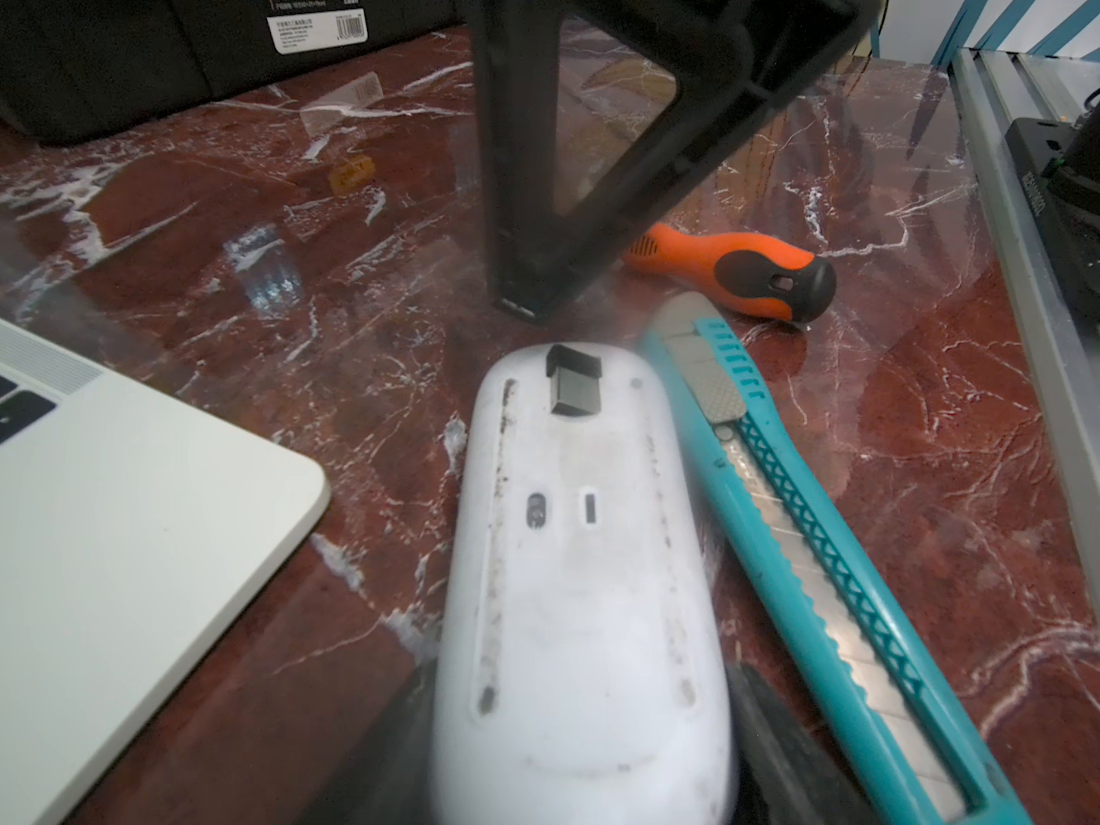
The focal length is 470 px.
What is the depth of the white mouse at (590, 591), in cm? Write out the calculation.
Real size ≈ 5.1 cm
Edges: (447, 591), (709, 591)
Apparent size = 709 - 447 = 262 px
Depth = focal length * real size / apparent size = 470 * 5.1 / 262 = 9.1 cm
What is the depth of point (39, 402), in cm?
14.1
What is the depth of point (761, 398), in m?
0.141
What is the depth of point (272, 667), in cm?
10.4
